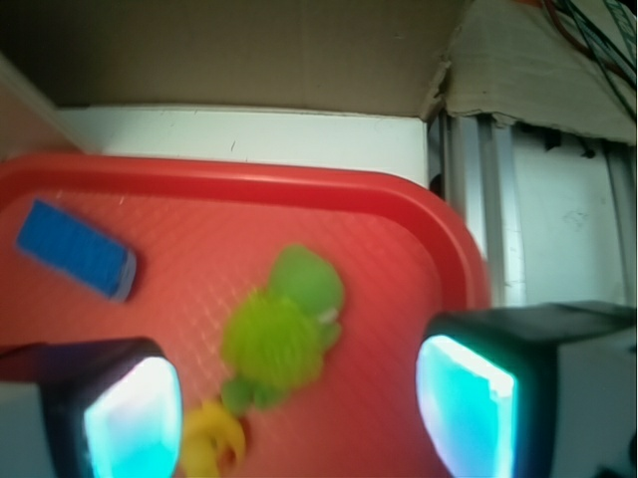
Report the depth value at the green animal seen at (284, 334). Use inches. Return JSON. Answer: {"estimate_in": 5.1}
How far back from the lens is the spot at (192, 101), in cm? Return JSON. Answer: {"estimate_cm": 19.5}
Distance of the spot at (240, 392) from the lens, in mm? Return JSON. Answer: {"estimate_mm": 134}
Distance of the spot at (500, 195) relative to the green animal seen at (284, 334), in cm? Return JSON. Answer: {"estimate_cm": 12.9}
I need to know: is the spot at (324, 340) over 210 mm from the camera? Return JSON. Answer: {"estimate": false}
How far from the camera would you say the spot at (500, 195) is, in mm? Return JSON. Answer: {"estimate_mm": 164}
